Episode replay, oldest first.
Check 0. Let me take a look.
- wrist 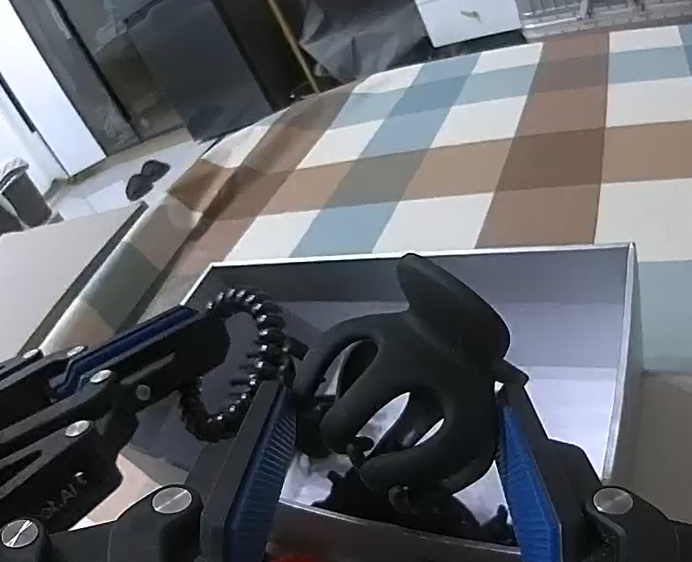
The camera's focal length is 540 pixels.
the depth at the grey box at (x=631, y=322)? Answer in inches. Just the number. 5.0
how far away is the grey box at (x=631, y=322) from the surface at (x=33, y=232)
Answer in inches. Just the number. 24.9
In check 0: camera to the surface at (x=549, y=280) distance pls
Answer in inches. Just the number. 6.6
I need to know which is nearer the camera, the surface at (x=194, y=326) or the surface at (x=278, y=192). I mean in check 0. surface at (x=194, y=326)
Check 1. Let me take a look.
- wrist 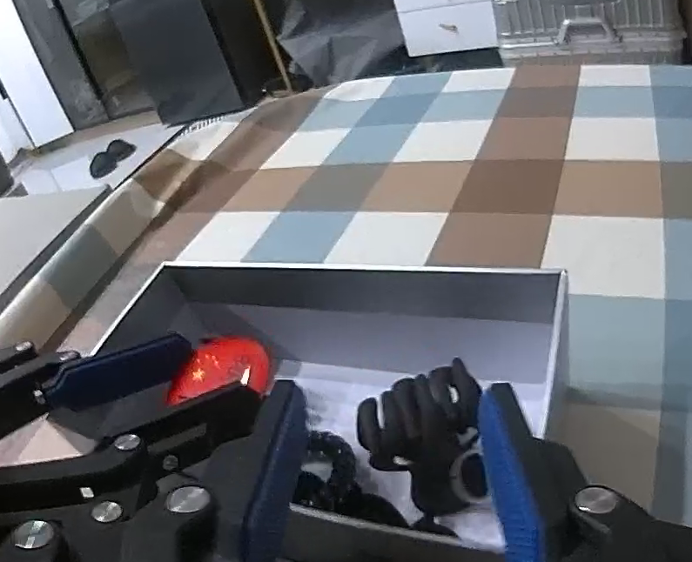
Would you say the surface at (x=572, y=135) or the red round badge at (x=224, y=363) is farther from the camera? surface at (x=572, y=135)
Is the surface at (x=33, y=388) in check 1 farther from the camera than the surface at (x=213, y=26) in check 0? No
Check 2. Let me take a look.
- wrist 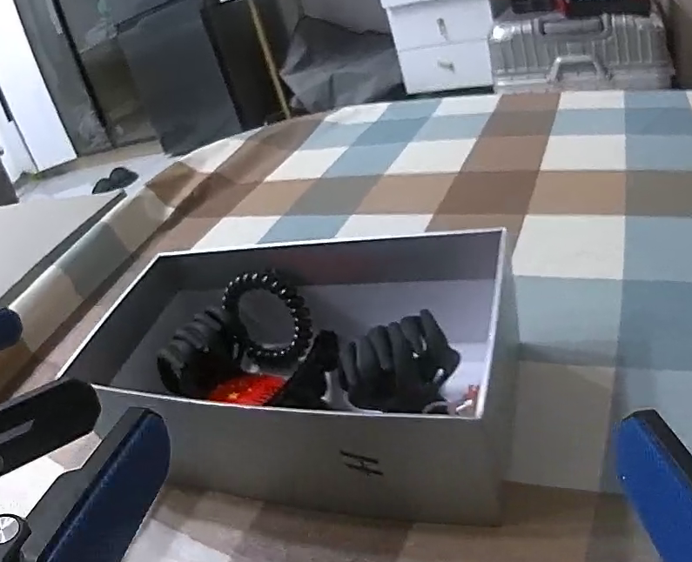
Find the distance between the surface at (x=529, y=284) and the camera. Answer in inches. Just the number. 10.7
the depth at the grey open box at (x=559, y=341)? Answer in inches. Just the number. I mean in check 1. 5.7
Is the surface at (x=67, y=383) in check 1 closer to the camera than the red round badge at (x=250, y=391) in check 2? Yes
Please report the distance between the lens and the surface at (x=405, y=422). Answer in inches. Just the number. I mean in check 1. 6.5
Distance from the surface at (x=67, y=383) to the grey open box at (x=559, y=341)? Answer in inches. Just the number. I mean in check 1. 6.4
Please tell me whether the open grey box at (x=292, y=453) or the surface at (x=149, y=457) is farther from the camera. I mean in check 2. open grey box at (x=292, y=453)
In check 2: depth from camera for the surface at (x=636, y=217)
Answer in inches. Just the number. 11.4
